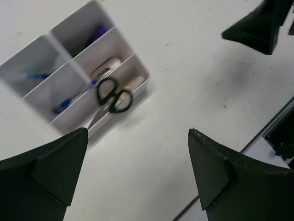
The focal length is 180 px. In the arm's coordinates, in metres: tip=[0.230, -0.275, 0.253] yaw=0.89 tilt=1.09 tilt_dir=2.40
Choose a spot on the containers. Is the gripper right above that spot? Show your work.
Containers: pixel (137, 69)
Going straight down, the gripper lands at: (129, 142)
Error right in the image ≈ 0.014 m
Error up in the image ≈ 0.144 m
Image right, in the arm's axes = (cos(yaw), sin(yaw)) = (cos(0.89), sin(0.89)) = (0.629, 0.777)
Image up, in the arm's axes = (-sin(yaw), cos(yaw)) = (-0.777, 0.629)
Move = error right · image right + error up · image up = 0.014 · (0.629, 0.777) + 0.144 · (-0.777, 0.629) = (-0.103, 0.101) m
New position = tip + move = (0.230, -0.275) + (-0.103, 0.101) = (0.127, -0.174) m
Length of the move = √((-0.103)² + 0.101²) = 0.144 m
Lined up (within 0.02 m)? 0.144 ≥ 0.02, so no
